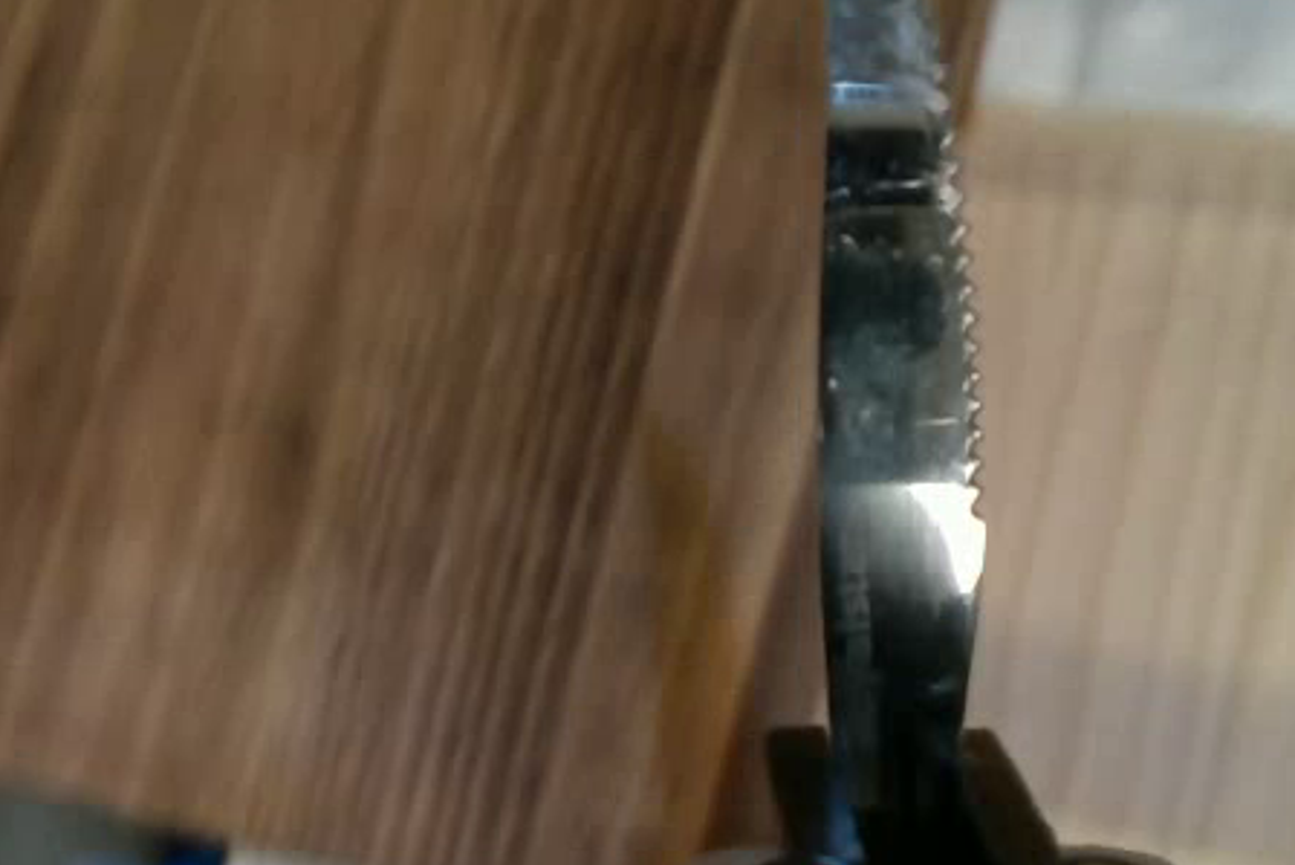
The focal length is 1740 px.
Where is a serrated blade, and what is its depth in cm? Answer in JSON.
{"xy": [900, 438], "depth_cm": 16.9}
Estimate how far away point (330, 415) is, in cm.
38.9
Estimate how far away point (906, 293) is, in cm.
16.8
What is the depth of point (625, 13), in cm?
38.7
